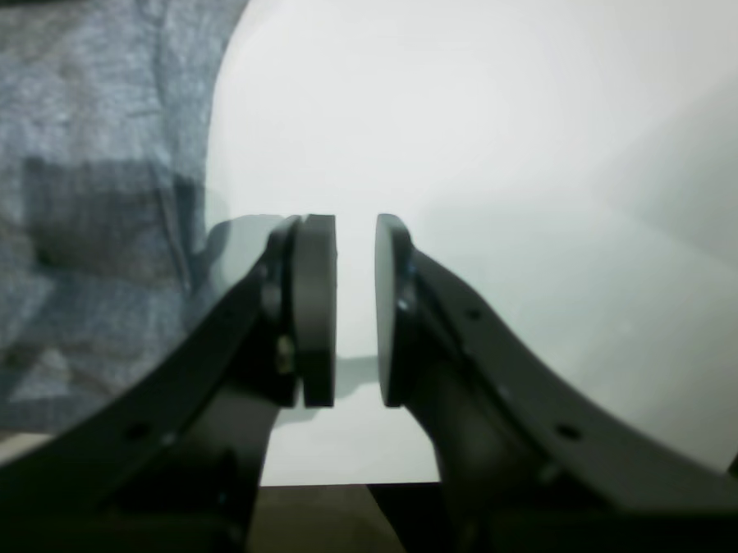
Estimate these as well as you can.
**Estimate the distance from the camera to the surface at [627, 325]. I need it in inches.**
10.5

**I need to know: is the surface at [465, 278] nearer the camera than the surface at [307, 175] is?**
No.

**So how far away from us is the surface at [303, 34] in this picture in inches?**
5.5

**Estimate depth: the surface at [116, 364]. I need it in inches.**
6.1

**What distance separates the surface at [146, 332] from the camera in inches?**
6.0

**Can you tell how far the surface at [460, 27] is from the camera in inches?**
6.2

